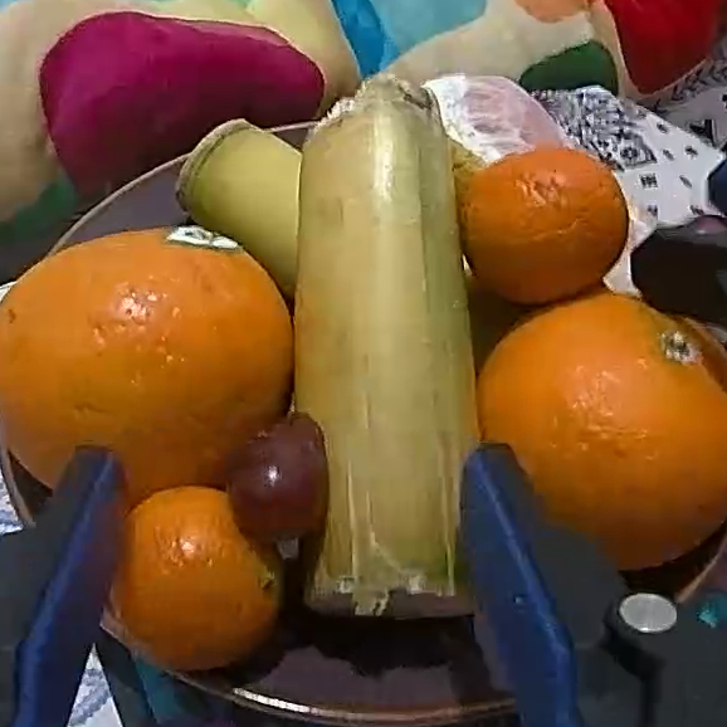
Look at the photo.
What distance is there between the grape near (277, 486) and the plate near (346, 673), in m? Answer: About 0.043 metres, straight-line.
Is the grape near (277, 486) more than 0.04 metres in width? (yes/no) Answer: no
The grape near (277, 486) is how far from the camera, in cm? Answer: That's 12.6 centimetres.
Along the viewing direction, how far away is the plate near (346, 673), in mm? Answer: The plate near (346, 673) sits about 132 millimetres away.
